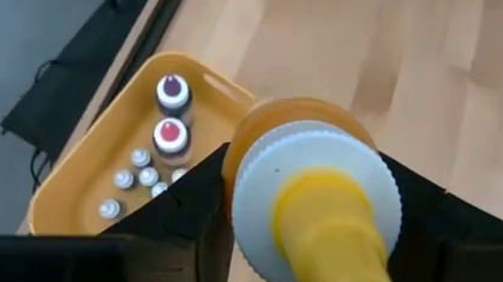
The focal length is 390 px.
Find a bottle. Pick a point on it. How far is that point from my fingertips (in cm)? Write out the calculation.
Where the fingertips would meet: pixel (293, 156), depth ≈ 11.0 cm
Bottle: pixel (171, 131), depth ≈ 33.4 cm
Ahead = object depth - fingertip depth = 33.4 - 11.0 = 22.4 cm
Right of the fingertips ≈ -8.4 cm
Down from the fingertips ≈ 1.8 cm
Straight-line distance = √(ahead² + right² + down²) = √(22.4² + (-8.4)² + 1.8²) = 24.0 cm
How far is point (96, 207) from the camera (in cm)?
38.6
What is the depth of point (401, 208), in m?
0.069
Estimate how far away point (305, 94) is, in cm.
47.2
